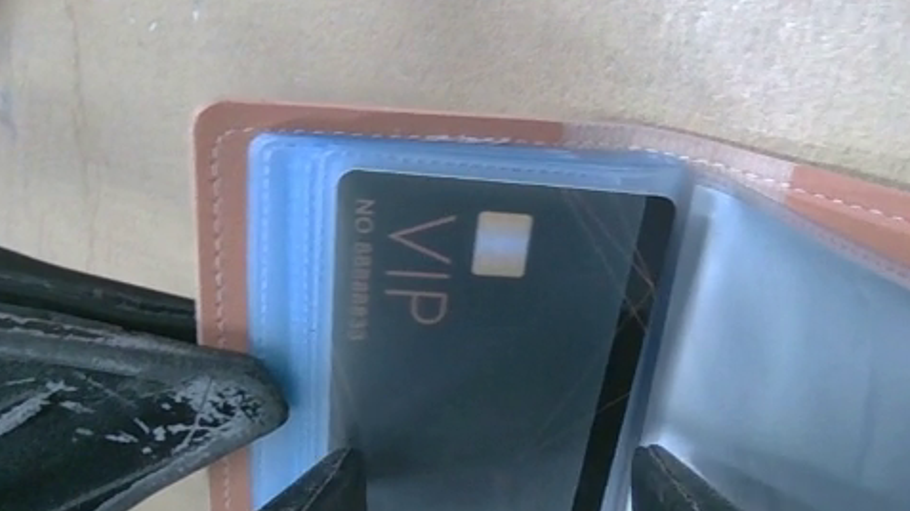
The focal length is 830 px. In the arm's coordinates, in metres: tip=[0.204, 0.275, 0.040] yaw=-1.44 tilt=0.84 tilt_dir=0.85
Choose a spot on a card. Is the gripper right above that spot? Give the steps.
Card: pixel (498, 273)
Going straight down, the gripper lands at: (498, 461)
Gap right in the image ≈ 0.004 m
Gap up in the image ≈ 0.036 m
Image right, in the arm's axes = (cos(yaw), sin(yaw)) = (cos(-1.44), sin(-1.44)) = (0.130, -0.991)
Image up, in the arm's axes = (-sin(yaw), cos(yaw)) = (0.991, 0.130)
Move = gap right · image right + gap up · image up = 0.004 · (0.130, -0.991) + 0.036 · (0.991, 0.130) = (0.036, 0.001) m
Goal = tip + move = (0.204, 0.275) + (0.036, 0.001) = (0.240, 0.276) m
Distance to move = √(0.036² + 0.001²) = 0.036 m
Lined up (within 0.02 m)? 0.036 ≥ 0.02, so no
